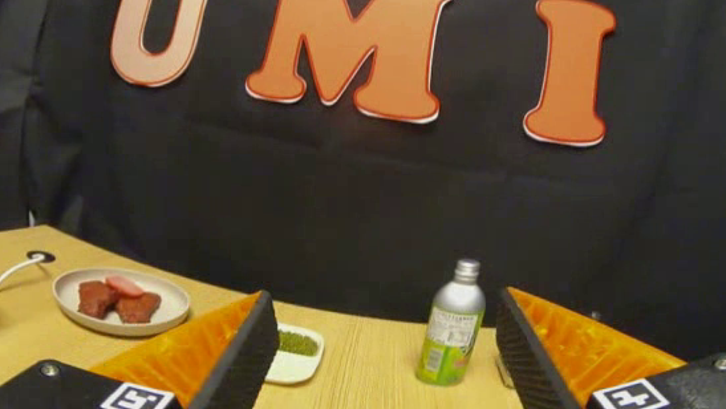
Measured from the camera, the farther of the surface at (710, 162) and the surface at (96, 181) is the surface at (96, 181).
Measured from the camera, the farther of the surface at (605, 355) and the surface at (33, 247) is the surface at (33, 247).
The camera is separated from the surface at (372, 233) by 773 mm.
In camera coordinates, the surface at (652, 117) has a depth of 656 mm.
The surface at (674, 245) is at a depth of 691 mm.
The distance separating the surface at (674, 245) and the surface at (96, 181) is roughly 1283 mm.
